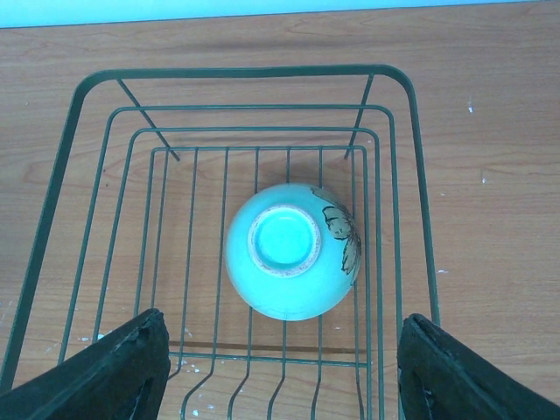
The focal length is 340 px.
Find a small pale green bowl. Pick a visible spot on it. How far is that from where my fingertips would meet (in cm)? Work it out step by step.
Where the fingertips would meet: at (285, 325), depth ≈ 9.6 cm
Small pale green bowl: at (294, 245), depth ≈ 25.1 cm
Forward = object depth − fingertip depth = 25.1 − 9.6 = 15.5 cm
Right of the fingertips ≈ 0.9 cm
Down from the fingertips ≈ -0.6 cm
Straight-line distance = √(forward² + right² + down²) = √(15.5² + 0.9² + (-0.6)²) = 15.5 cm
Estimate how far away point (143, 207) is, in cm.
35.1
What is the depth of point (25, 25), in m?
0.44
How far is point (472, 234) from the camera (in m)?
0.31
